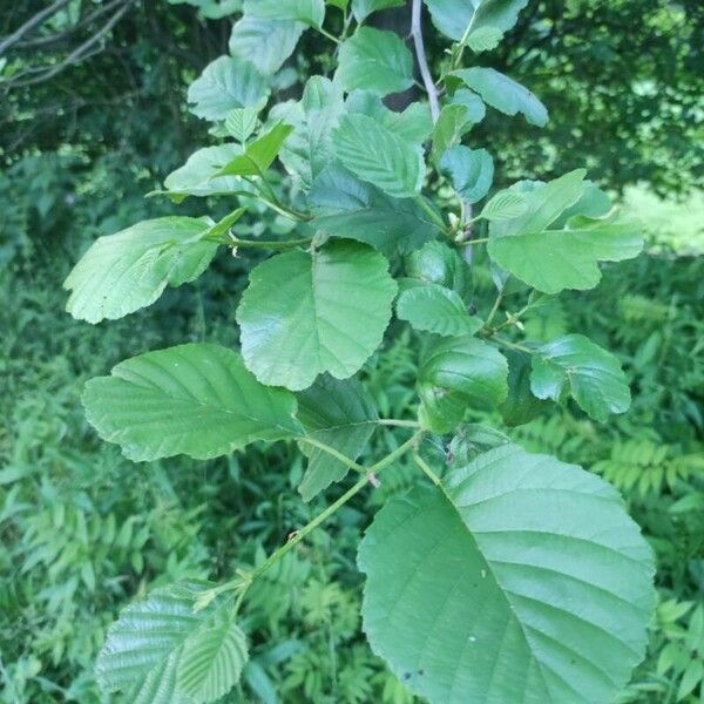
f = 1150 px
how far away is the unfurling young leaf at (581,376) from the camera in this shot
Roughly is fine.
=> Somewhere near 439 millimeters.
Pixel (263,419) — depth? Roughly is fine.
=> Pixel (263,419) sits about 428 millimeters away.
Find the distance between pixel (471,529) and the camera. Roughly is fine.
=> About 402 millimeters from the camera.
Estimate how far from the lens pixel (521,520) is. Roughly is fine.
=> The depth is 398 millimeters.
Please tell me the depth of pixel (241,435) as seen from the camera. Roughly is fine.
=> Close to 417 millimeters.
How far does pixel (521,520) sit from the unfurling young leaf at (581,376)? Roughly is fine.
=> Straight line: 70 millimeters.
